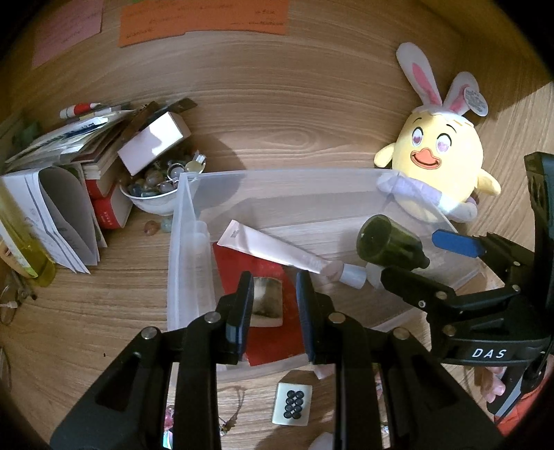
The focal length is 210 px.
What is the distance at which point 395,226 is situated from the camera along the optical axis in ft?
0.520

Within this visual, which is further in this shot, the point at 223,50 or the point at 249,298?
the point at 223,50

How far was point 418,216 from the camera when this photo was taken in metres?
0.216

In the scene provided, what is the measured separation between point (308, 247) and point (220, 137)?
0.185m

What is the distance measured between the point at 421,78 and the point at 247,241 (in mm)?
338

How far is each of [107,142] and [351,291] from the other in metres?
0.284

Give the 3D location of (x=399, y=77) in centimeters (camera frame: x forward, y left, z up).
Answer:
(23.4, -19.3, 23.1)

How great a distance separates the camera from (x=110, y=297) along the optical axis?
0.155m

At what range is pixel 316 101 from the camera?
0.842 feet

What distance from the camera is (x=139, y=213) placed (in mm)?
238

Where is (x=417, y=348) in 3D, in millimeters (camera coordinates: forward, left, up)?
(51, -48, -42)

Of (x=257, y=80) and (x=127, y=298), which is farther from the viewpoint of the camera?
(x=257, y=80)

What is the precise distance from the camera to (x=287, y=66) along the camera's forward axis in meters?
0.215

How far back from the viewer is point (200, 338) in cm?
6.2

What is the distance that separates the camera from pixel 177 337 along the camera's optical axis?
2.66 inches

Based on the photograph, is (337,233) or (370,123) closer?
(337,233)

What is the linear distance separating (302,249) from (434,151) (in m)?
0.220

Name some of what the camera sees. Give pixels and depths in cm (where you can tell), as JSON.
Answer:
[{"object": "desk", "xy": [87, 312]}, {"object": "small pale block", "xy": [266, 306], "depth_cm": 13.6}, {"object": "red packet", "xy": [238, 266]}]
